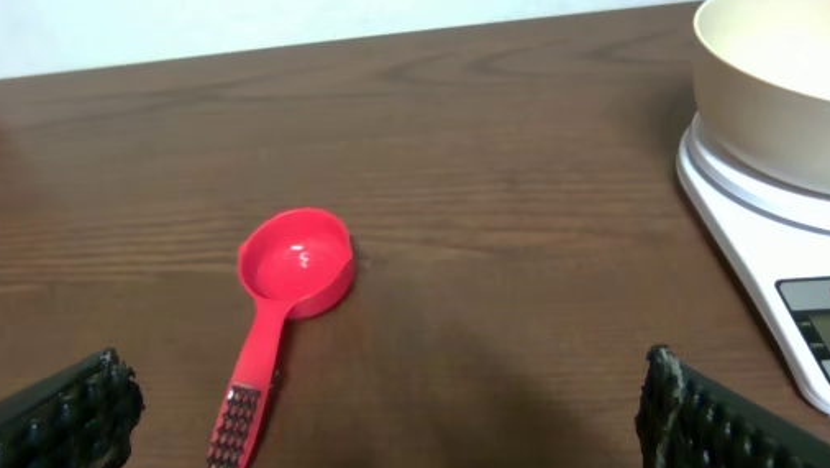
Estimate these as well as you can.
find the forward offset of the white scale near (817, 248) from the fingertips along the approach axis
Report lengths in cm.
15.8 cm or so.

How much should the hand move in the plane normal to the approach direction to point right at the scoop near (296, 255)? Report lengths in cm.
The alignment correction needed for the scoop near (296, 255) in the gripper's frame is 5.9 cm to the left and 10.1 cm down.

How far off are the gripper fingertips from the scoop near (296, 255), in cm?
The gap is 23.7 cm.

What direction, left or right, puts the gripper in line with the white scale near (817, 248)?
right

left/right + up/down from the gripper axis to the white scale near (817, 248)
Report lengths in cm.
Move 21.4 cm to the right and 6.7 cm down.

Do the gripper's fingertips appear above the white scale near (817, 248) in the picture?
No.

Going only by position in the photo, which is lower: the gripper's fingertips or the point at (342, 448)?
The point at (342, 448) is lower in the photo.

